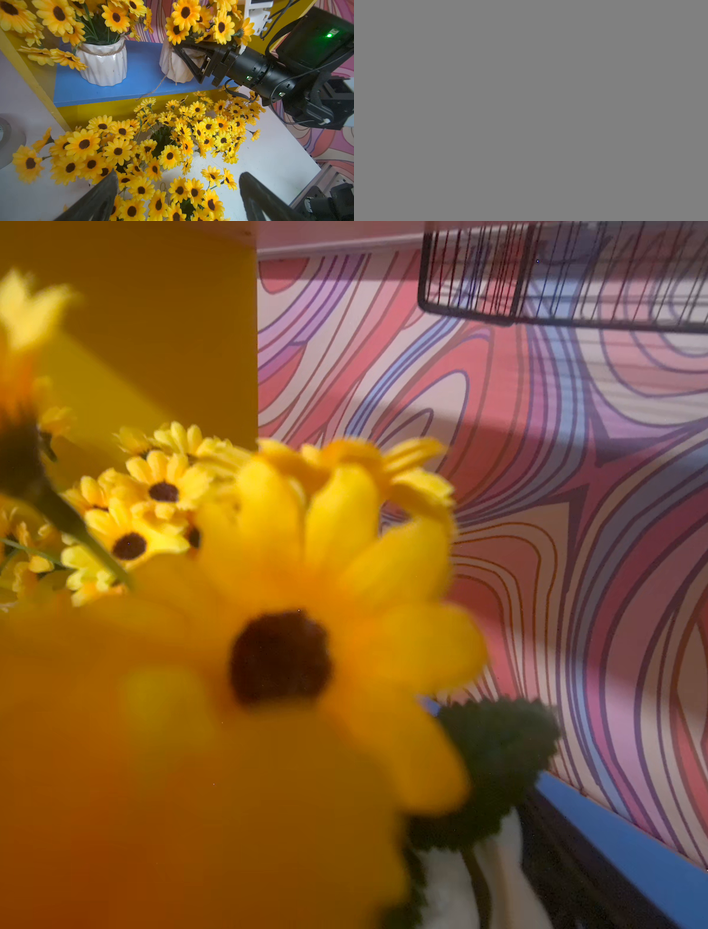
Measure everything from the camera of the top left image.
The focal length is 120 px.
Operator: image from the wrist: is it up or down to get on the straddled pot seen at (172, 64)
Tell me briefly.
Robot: Up, in the camera frame.
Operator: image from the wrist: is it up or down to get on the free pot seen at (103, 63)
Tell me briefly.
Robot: Up, in the camera frame.
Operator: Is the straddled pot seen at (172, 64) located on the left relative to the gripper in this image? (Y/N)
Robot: Y
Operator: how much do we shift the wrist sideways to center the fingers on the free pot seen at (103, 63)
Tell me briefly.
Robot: Best guess: 12.8 cm to the left.
